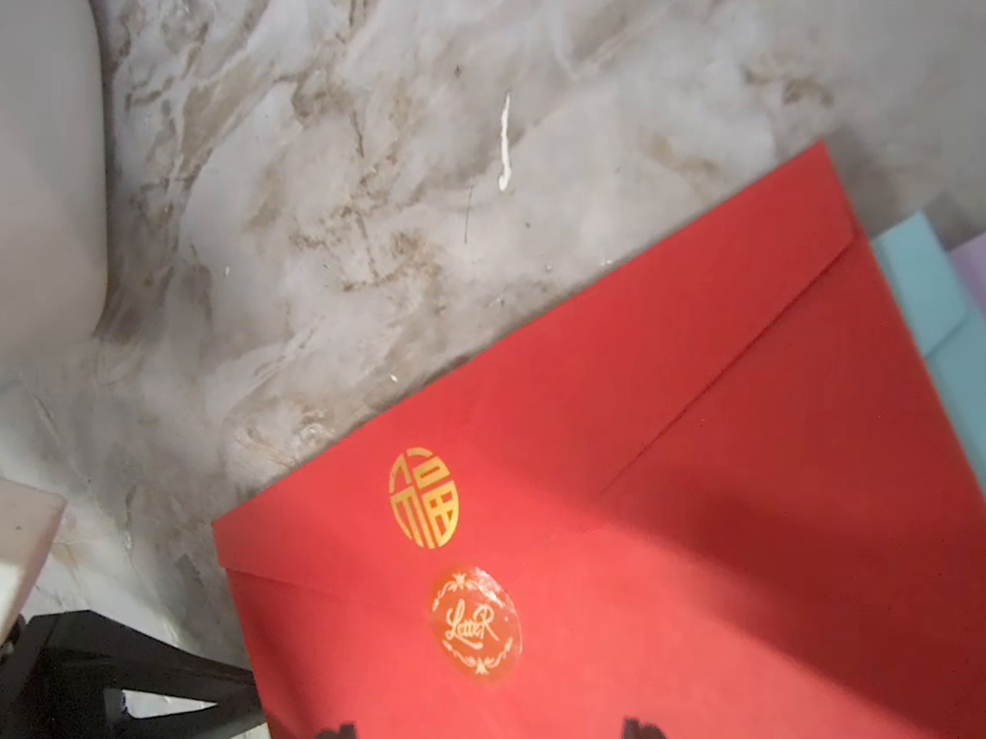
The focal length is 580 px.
**Question:** To grasp the round seal at 476,615, what opening width is needed? Answer in cm. Number only.
**Answer:** 2.8

**Question:** Report the point-to-point distance between the red envelope at 665,519 and the round seal at 476,615. Answer in cm. Number only.
**Answer:** 5.8

